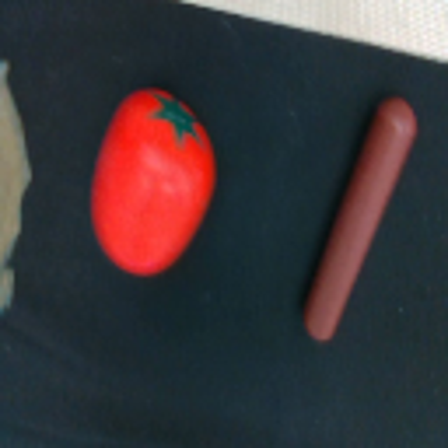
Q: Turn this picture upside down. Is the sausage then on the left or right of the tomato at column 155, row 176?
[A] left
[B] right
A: [A]
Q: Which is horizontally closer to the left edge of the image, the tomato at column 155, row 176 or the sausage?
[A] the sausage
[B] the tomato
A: [B]
